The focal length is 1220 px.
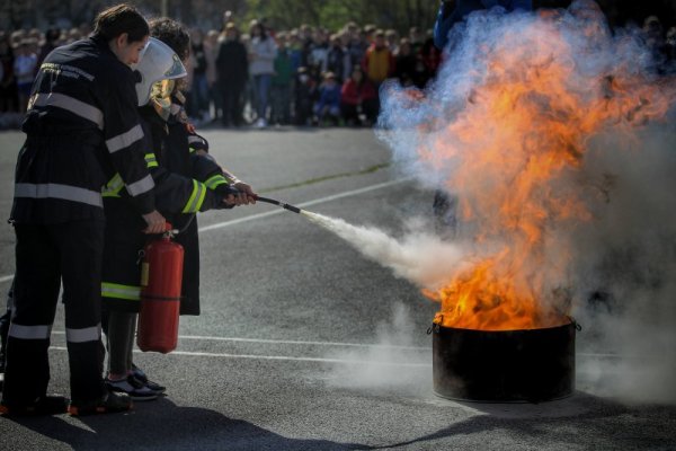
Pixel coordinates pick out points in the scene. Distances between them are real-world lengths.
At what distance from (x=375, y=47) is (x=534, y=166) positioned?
18529 millimetres

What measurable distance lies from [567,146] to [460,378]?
141 cm

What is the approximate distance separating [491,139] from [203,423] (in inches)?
87.7

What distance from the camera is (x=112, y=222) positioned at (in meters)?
6.37

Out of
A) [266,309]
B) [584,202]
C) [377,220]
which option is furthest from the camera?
[377,220]

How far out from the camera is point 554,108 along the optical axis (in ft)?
21.9

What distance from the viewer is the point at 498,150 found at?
265 inches

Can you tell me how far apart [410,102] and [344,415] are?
2692mm

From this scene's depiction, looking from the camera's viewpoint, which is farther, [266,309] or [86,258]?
[266,309]

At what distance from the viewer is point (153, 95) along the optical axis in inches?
254

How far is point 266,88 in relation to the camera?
26281 mm

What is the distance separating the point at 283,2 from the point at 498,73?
38.4 metres

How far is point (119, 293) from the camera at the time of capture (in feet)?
21.0

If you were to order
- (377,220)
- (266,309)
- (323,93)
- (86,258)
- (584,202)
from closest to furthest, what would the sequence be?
(86,258) → (584,202) → (266,309) → (377,220) → (323,93)

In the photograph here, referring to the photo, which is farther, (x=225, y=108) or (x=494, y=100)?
(x=225, y=108)

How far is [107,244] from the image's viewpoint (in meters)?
6.38

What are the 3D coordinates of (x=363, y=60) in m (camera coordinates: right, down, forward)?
(0.53, -3.44, 25.41)

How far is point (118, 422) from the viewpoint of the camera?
6102mm

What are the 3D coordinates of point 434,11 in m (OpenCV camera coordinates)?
(3.04, -6.74, 38.44)

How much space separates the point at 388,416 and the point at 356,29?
21.8 m

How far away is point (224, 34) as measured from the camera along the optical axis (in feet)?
83.4

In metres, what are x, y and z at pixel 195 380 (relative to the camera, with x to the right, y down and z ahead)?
(-0.82, 0.89, 6.97)

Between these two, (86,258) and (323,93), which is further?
(323,93)
